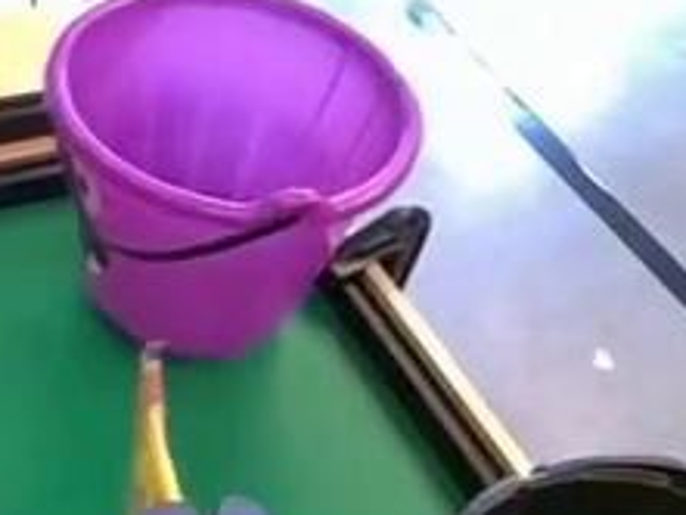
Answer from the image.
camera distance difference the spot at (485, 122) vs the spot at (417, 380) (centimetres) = 183
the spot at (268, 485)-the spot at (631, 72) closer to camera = spot at (268, 485)
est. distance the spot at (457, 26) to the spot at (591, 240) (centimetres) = 74
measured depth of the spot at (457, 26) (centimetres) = 262
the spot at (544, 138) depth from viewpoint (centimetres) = 237
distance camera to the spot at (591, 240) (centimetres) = 214
